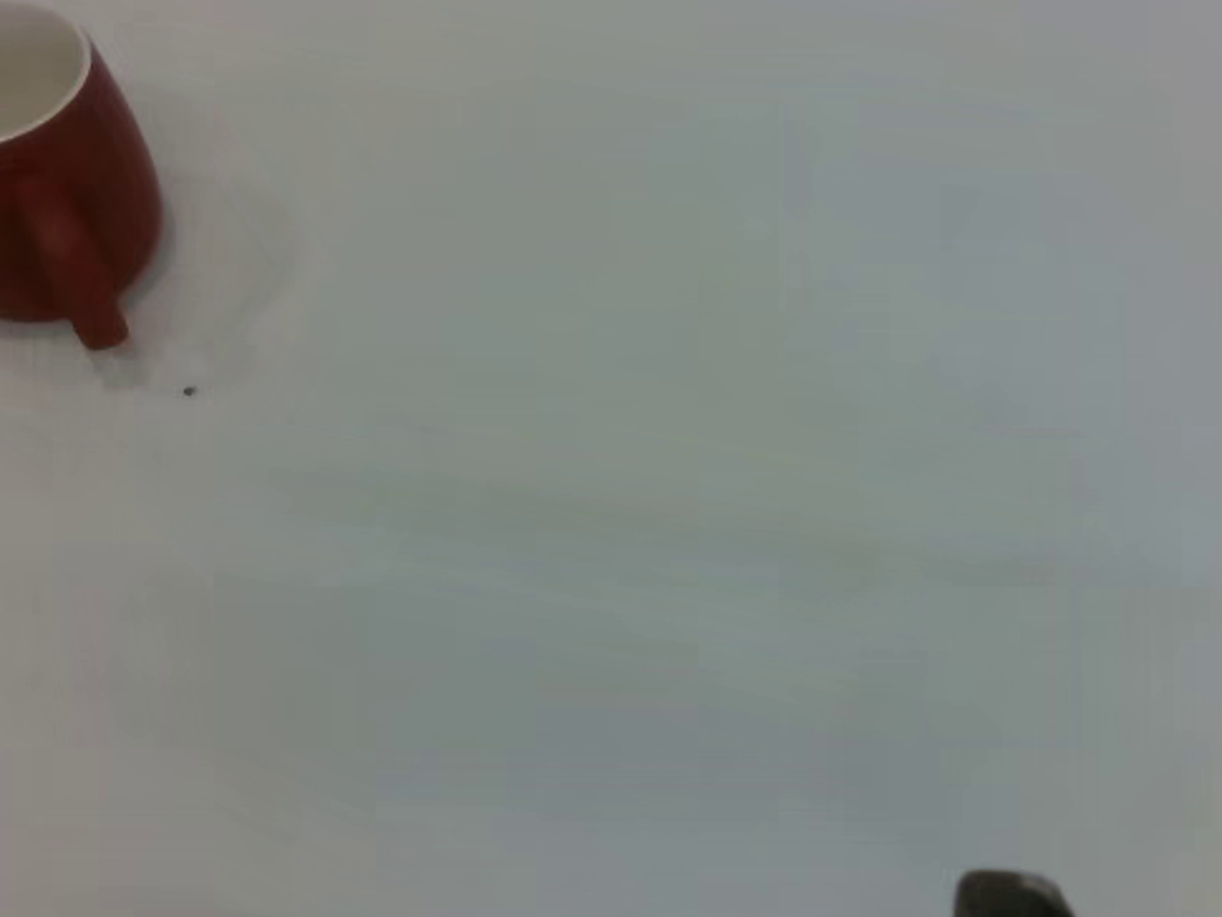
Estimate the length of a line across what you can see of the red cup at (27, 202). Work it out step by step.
Physical size ≈ 10.9 cm
Edges: (27, 6), (27, 321)
Size in the image = 321 − 6 = 315 px
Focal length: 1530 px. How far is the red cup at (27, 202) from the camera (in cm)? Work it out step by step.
Distance from the camera = focal length × physical size / size in the image = 1530 × 10.9 / 315 = 52.9 cm
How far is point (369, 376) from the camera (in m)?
0.56
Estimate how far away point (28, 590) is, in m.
0.52
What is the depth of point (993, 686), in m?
0.50
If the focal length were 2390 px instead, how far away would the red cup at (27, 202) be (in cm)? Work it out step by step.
Distance from the camera = focal length × physical size / size in the image = 2390 × 10.9 / 315 = 82.7 cm
